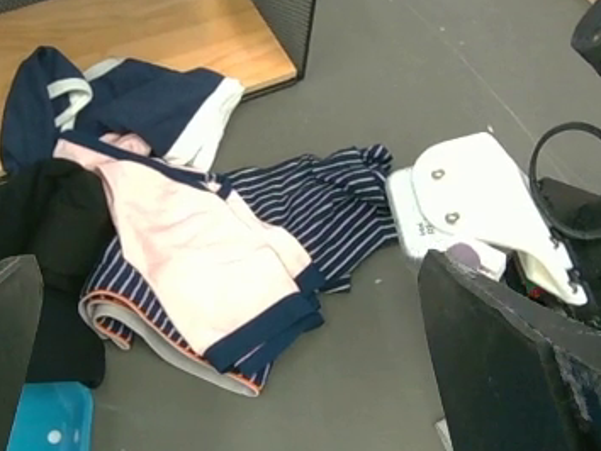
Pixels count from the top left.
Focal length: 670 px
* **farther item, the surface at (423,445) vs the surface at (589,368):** the surface at (423,445)
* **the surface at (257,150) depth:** 480 millimeters
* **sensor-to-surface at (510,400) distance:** 107 millimeters
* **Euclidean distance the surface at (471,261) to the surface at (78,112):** 301 millimeters
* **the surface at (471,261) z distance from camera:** 242 millimeters
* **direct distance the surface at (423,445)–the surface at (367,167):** 173 millimeters
